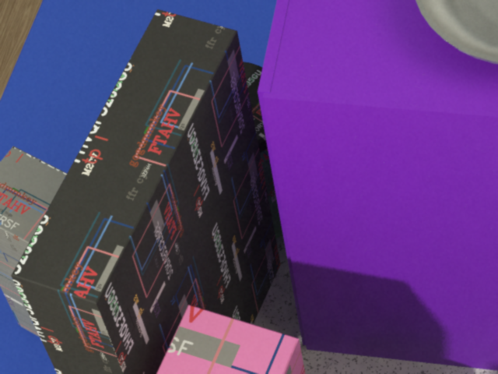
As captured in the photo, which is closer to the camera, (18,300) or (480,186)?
(480,186)

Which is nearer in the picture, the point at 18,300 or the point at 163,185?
the point at 163,185

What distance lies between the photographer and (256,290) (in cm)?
120.5

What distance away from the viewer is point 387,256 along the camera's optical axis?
3.510 ft

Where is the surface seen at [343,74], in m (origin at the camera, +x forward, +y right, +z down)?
(0.942, 0.054, -0.064)

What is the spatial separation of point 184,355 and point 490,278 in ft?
0.71

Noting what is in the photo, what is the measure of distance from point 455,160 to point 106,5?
1.721ft

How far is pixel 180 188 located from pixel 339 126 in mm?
107

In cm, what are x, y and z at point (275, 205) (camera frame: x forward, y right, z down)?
(121.8, 2.0, 1.4)

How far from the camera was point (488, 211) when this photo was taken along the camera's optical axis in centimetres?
100.1

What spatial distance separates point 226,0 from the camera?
1.39m

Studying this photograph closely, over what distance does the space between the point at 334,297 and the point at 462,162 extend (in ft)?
0.67

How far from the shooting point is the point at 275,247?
122.1 cm

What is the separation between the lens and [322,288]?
112.3cm

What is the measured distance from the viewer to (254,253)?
46.17 inches

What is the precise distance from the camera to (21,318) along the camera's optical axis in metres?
1.23

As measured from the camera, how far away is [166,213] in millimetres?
979

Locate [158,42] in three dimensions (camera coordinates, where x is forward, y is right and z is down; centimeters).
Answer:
(100.6, -5.5, -8.8)

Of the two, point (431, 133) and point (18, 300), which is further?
point (18, 300)

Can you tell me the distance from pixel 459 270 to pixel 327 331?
14.3 cm

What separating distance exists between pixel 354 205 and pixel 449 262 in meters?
0.08
